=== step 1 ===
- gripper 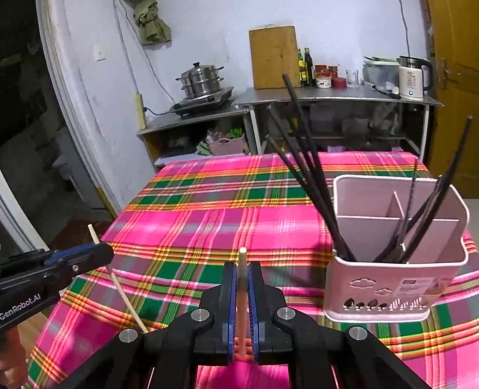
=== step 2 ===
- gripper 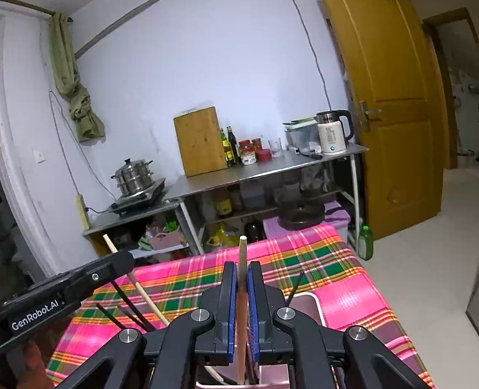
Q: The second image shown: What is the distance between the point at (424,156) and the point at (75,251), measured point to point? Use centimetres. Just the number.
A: 250.0
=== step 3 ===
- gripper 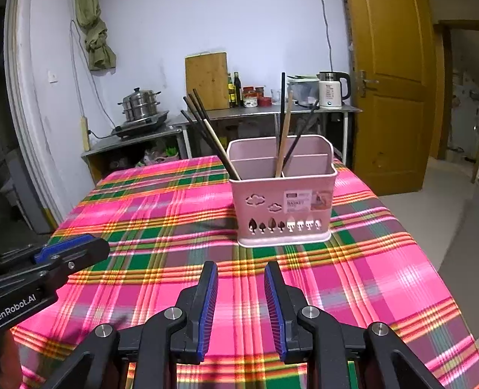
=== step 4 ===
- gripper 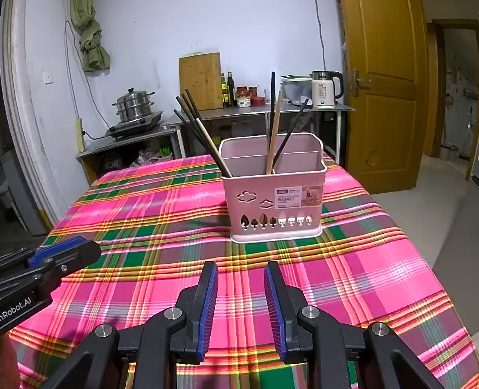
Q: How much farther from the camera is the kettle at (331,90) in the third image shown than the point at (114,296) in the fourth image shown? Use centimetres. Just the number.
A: 94.1
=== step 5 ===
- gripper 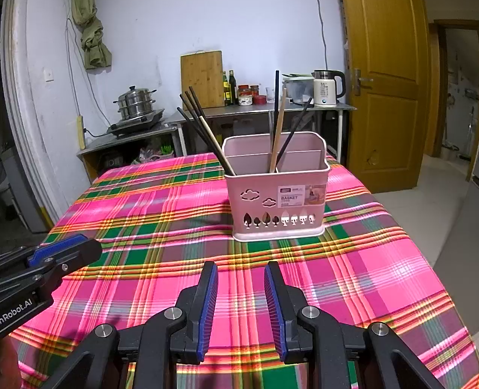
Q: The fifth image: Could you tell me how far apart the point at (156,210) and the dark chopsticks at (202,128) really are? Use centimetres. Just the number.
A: 24.4
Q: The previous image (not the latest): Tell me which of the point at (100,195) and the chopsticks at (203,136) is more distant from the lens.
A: point at (100,195)
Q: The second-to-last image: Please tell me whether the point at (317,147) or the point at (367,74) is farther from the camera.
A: point at (367,74)
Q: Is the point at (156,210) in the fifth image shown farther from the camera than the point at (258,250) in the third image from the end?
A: yes
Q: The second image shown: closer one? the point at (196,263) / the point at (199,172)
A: point at (196,263)
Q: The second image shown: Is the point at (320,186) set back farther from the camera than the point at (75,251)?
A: yes
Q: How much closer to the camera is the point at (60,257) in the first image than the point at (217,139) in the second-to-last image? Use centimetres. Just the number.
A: 156.1
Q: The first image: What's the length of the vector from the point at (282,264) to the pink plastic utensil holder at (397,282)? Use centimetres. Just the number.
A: 17.4
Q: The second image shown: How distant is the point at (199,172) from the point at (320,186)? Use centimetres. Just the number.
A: 85.9
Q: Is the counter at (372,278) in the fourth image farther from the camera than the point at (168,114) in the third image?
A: no
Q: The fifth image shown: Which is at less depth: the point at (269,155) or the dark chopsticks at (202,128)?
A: dark chopsticks at (202,128)
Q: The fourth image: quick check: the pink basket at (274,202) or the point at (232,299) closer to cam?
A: point at (232,299)
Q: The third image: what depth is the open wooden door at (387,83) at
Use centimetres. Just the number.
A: 124.6
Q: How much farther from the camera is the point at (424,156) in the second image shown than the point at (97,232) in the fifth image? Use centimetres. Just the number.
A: 86.9
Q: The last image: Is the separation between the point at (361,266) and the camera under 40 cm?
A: yes
